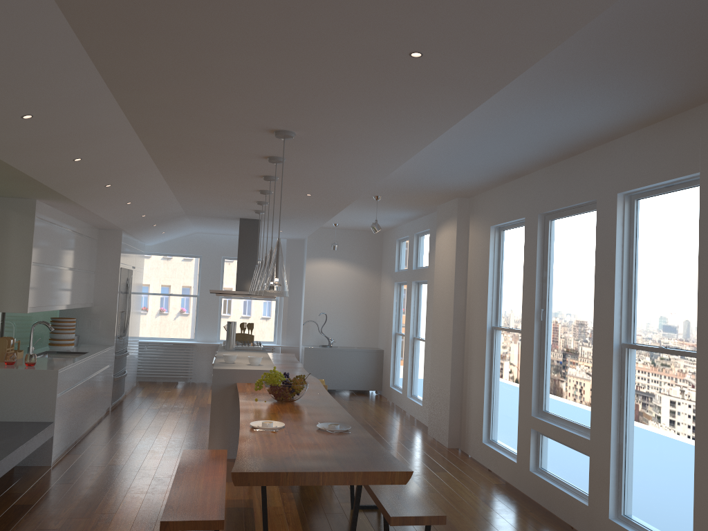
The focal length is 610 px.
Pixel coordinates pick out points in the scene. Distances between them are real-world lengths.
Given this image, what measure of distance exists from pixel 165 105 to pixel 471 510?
355cm

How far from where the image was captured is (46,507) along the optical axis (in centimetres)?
425

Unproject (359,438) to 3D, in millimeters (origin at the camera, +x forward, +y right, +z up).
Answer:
(3724, 36, -1048)

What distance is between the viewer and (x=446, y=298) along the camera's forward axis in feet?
22.5

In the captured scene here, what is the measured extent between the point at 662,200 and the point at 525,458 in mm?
2453

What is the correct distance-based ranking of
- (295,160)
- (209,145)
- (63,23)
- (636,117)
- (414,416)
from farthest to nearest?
1. (414,416)
2. (295,160)
3. (209,145)
4. (636,117)
5. (63,23)

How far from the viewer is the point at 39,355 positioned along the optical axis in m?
6.46

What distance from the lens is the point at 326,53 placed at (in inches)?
97.1

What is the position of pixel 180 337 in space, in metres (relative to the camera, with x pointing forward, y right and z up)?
(10.47, -2.96, -1.23)

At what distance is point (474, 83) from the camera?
8.92 feet

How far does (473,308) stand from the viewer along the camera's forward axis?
6.40m

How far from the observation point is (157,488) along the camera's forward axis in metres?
4.76

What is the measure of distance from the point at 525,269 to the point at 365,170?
172 cm

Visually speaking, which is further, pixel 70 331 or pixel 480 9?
pixel 70 331

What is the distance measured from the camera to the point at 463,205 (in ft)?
22.0

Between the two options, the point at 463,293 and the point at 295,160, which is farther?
the point at 463,293

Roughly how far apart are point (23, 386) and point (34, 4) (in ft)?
13.2

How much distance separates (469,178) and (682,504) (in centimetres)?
317

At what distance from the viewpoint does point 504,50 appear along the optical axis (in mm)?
2350

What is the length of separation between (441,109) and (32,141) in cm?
230

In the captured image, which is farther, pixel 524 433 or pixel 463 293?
pixel 463 293

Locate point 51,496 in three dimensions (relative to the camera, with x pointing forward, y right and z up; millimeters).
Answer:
(4463, -2202, -1684)

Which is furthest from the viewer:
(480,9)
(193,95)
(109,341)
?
(109,341)
